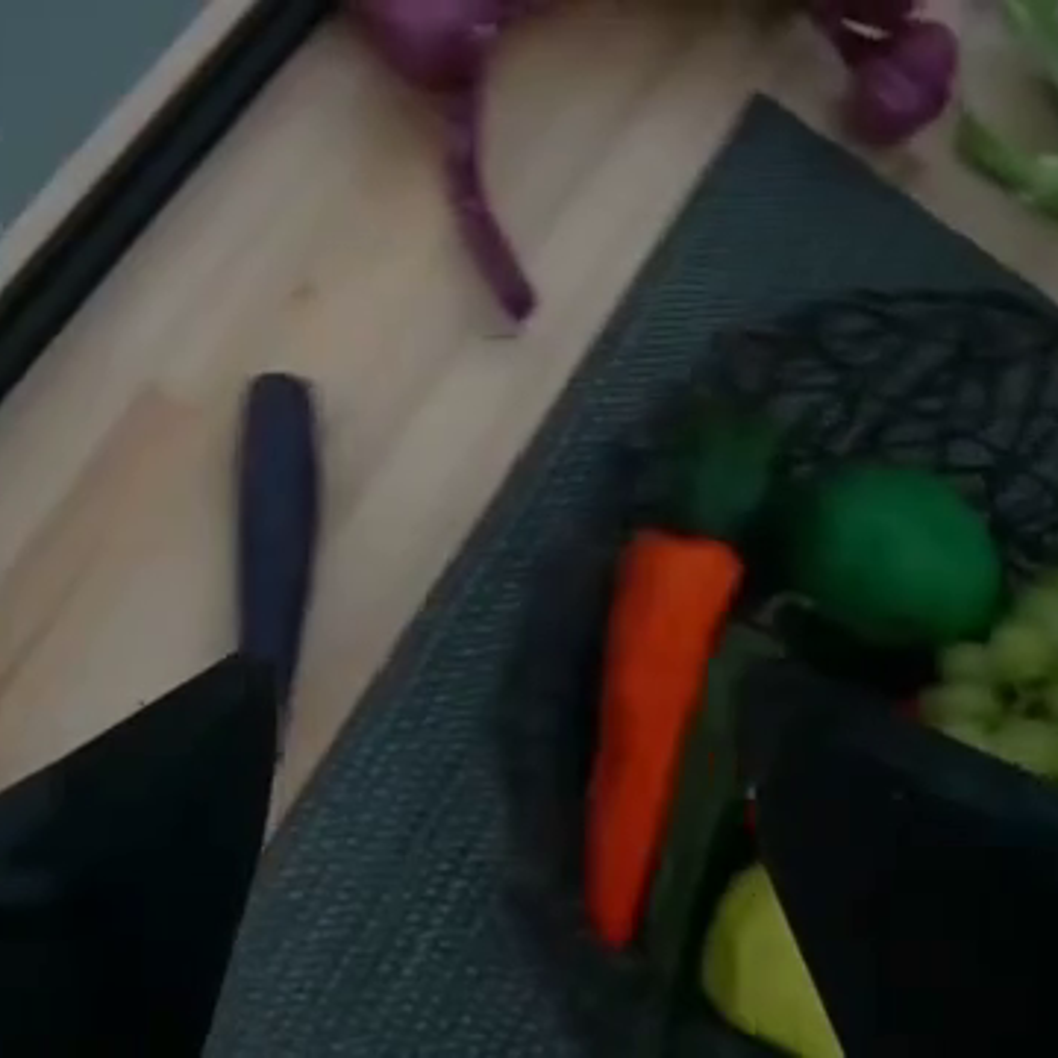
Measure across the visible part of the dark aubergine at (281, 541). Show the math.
True size ≈ 2.8 cm
Opposite edges: (235, 540), (315, 543)
Size in the image = √((315 - 235)² + (543 - 540)²) = 80 px
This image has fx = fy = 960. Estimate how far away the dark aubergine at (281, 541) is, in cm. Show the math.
Distance = focal length · true size / size in the image = 960 · 2.8 / 80 = 33.6 cm
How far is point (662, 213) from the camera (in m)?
0.418
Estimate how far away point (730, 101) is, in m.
0.435
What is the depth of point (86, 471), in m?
0.357
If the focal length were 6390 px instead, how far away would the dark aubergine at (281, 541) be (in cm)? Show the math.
Distance = focal length · true size / size in the image = 6390 · 2.8 / 80 = 223.7 cm
